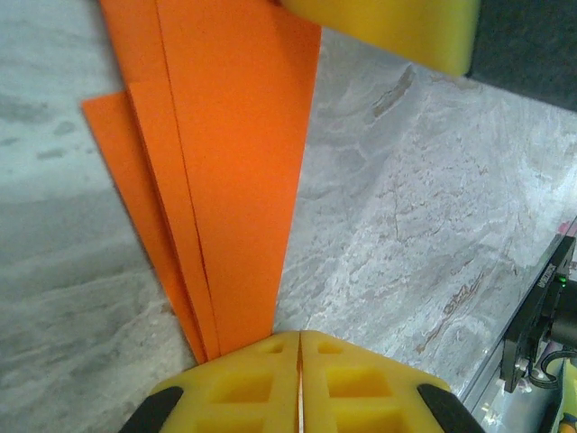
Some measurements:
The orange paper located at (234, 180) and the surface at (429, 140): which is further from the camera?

The surface at (429, 140)

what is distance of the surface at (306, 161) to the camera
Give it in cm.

Approximately 8.6 centimeters

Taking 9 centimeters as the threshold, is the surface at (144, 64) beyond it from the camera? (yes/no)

No

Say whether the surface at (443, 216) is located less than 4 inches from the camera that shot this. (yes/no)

No

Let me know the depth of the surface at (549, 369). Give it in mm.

Approximately 324 millimeters

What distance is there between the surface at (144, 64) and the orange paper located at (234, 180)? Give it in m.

Approximately 0.026 meters

